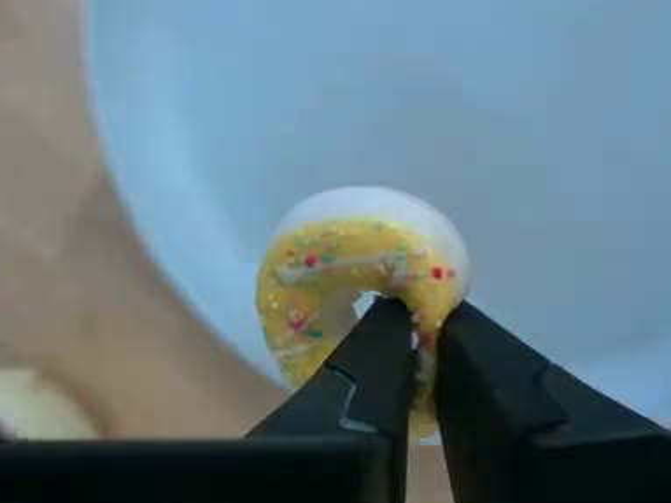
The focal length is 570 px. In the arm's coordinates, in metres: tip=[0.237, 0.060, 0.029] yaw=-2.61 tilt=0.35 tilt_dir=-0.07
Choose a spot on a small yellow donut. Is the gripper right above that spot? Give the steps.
Small yellow donut: at (358, 290)
Where the gripper would land: (465, 270)
Offset right in the image: about -0.011 m
Offset up in the image: about 0.010 m (measured in the arm's xy plane; from this camera angle, the point appears below the landing spot)
Image right, in the arm's axes = (cos(yaw), sin(yaw)) = (cos(-2.61), sin(-2.61)) = (-0.862, -0.507)
Image up, in the arm's axes = (-sin(yaw), cos(yaw)) = (0.507, -0.862)
Move = offset right * image right + offset up * image up = -0.011 * (-0.862, -0.507) + 0.010 * (0.507, -0.862) = (0.015, -0.003) m
Target = tip + move = (0.237, 0.060) + (0.015, -0.003) = (0.252, 0.057) m
Distance to move = sqrt(0.015^2 + (-0.003)^2) = 0.015 m
Lined up (within 0.02 m)? 0.015 < 0.02, so yes
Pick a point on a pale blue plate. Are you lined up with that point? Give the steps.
Pale blue plate: at (554, 123)
Where the gripper would land: (465, 270)
Offset right in the image: about 0.021 m
Offset up in the image: about 0.039 m
Image right, in the arm's axes = (cos(yaw), sin(yaw)) = (cos(-2.61), sin(-2.61)) = (-0.862, -0.507)
Image up, in the arm's axes = (-sin(yaw), cos(yaw)) = (0.507, -0.862)
Move = offset right * image right + offset up * image up = 0.021 * (-0.862, -0.507) + 0.039 * (0.507, -0.862) = (0.002, -0.044) m
Target = tip + move = (0.237, 0.060) + (0.002, -0.044) = (0.239, 0.016) m
Distance to move = sqrt(0.002^2 + (-0.044)^2) = 0.044 m
Lined up (within 0.02 m)? 0.044 >= 0.02, so no
